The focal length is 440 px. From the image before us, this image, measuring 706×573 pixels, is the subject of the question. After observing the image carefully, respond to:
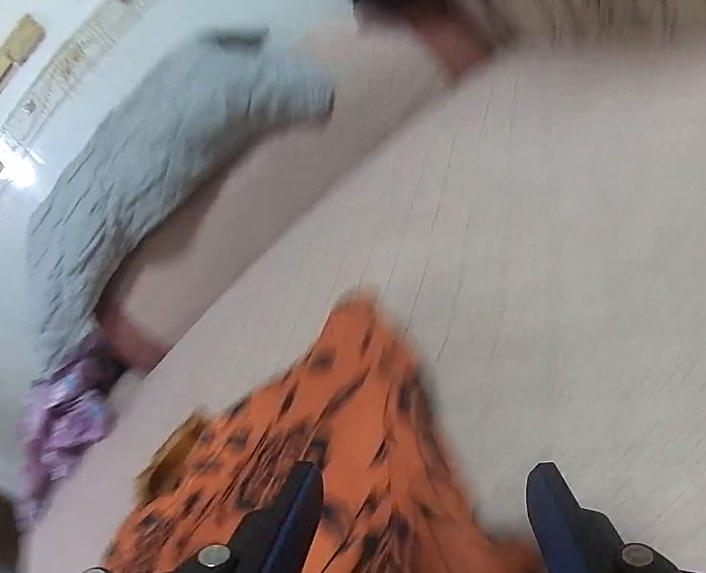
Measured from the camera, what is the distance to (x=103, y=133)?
2.214 feet

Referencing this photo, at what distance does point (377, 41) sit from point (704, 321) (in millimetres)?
620

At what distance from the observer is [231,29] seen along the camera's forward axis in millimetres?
700

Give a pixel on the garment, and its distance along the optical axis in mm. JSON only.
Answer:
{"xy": [356, 492], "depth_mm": 182}

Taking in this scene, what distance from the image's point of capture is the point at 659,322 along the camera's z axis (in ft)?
0.543

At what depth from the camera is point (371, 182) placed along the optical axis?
51.6cm

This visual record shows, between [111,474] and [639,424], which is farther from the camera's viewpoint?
[111,474]

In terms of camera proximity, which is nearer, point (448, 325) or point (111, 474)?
point (448, 325)

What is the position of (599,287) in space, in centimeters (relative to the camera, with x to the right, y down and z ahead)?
(12.7, -0.2, 20.3)

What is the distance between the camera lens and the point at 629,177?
24.2 centimetres

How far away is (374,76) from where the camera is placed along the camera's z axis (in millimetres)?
611

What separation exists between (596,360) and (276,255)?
445 mm

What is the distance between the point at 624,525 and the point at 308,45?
28.99 inches

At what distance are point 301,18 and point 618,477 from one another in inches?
37.96

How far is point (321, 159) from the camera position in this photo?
639 mm

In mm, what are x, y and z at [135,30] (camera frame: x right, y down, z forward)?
(-472, -549, 728)

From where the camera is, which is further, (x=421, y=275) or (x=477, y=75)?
(x=477, y=75)

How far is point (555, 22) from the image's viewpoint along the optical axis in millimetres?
497
